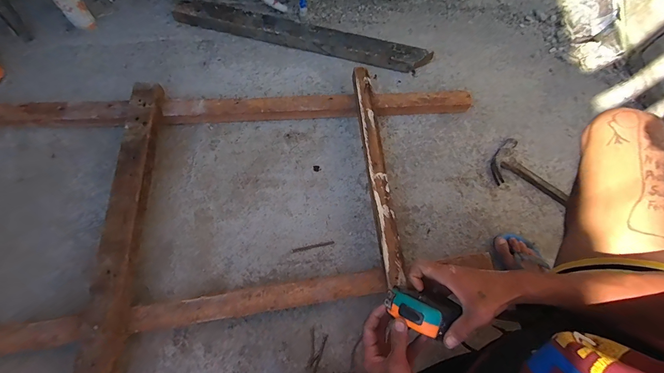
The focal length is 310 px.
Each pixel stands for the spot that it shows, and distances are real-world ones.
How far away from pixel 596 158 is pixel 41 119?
1.21 metres

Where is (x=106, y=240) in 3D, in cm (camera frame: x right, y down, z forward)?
(-46.0, 11.0, 63.4)

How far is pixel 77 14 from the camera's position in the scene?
0.89 meters

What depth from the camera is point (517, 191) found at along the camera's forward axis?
800mm

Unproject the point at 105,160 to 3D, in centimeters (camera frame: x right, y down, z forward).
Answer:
(-58.1, -6.7, 79.8)

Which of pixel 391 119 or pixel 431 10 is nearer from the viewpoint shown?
pixel 391 119

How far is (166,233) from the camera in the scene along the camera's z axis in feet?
2.41

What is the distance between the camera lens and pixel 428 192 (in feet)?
2.61

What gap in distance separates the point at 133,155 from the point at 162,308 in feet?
1.13

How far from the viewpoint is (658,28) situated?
0.85 meters

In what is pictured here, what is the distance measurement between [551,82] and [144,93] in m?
1.13

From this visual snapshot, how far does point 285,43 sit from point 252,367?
85.4 centimetres

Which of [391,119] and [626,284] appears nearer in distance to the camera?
[626,284]

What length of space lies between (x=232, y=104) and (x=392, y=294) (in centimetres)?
63.4

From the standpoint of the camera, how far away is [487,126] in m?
0.86

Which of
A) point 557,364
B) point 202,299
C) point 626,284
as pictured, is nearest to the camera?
point 557,364

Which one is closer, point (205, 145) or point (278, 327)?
point (278, 327)

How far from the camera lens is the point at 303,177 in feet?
2.63

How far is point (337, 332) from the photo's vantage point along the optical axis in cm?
67.7

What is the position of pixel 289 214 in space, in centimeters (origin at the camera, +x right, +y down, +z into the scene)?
(-10.4, 6.8, 76.5)

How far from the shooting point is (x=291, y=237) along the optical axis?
747 mm

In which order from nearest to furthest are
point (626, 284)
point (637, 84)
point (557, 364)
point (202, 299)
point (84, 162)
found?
point (557, 364), point (626, 284), point (202, 299), point (84, 162), point (637, 84)

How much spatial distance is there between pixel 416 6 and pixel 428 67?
231 millimetres
